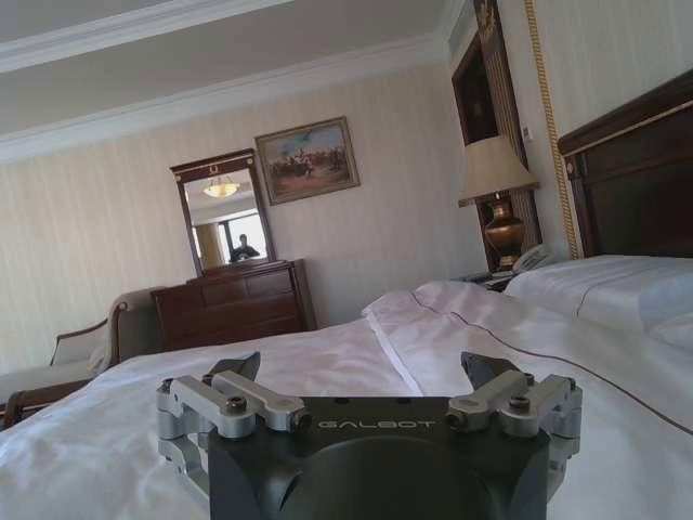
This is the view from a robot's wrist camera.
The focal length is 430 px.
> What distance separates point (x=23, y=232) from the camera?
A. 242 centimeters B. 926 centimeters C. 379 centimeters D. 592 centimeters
C.
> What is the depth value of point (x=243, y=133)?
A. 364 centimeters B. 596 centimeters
A.
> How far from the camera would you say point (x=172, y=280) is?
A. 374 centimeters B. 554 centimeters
A.
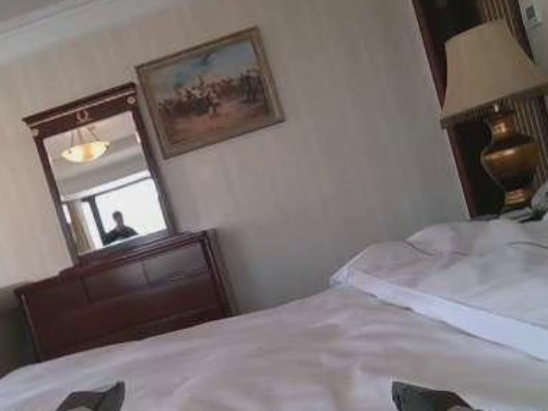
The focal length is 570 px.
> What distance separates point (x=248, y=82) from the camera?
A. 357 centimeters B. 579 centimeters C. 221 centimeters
A.
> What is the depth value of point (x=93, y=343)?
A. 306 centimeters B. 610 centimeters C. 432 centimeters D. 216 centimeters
A.
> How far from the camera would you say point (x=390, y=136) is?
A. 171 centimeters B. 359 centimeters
B.
